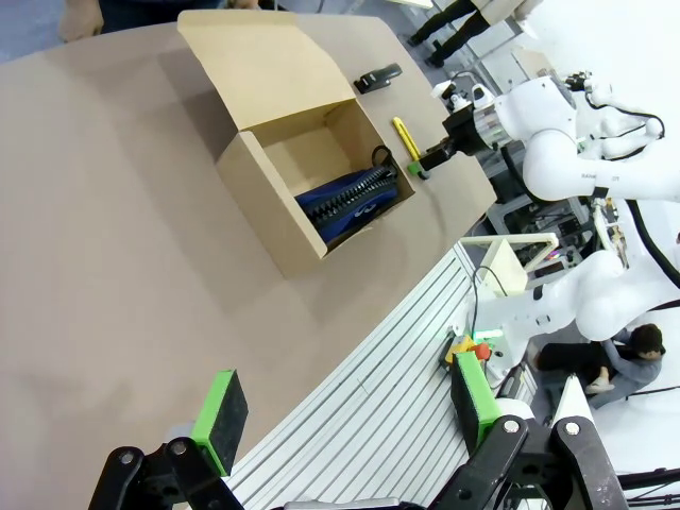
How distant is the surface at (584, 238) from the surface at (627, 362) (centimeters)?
The distance is about 92.2 cm.

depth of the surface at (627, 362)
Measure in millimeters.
Roughly 1912 mm from the viewpoint.

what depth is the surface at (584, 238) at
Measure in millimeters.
Close to 2354 mm.

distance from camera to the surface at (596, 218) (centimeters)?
Roughly 206.9 cm from the viewpoint.

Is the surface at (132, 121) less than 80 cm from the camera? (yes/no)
yes

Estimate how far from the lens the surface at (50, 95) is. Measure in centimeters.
Close to 36.2 cm.

